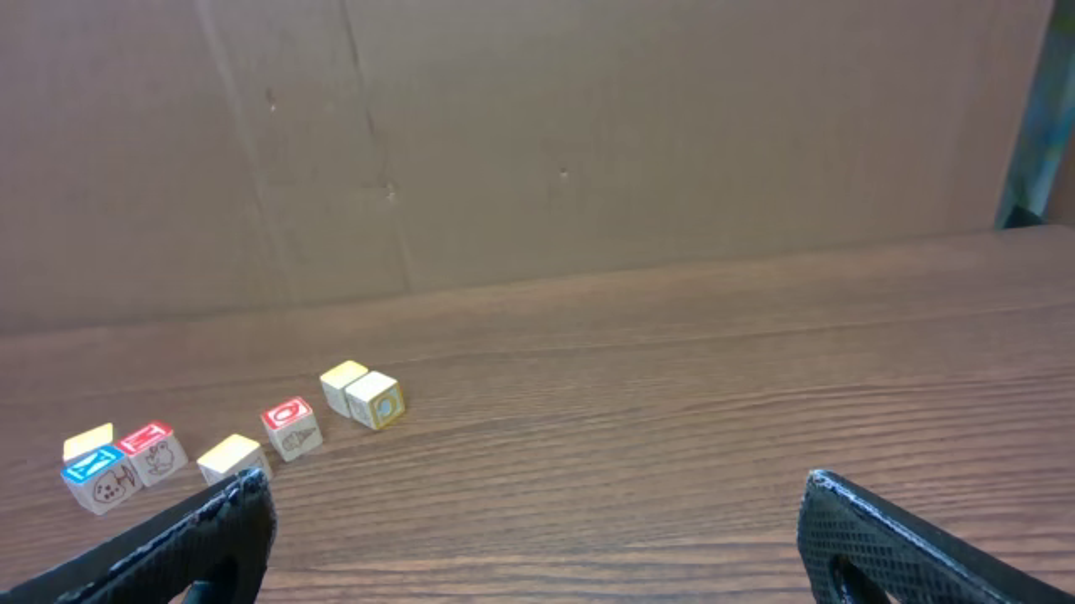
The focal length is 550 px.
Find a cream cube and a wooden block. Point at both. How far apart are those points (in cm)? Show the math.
Cream cube: at (375, 395), depth ≈ 41.0 cm
Wooden block: at (152, 445), depth ≈ 38.8 cm
Offset across the image ≈ 15.9 cm
Depth offset = 41.0 − 38.8 = 2.2 cm
Straight-line distance = √(offset across the image² + depth offset²) = √(15.9² + 2.2²) = 16.1 cm
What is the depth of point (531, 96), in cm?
55.5
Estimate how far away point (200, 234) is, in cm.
62.8
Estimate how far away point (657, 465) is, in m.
0.348
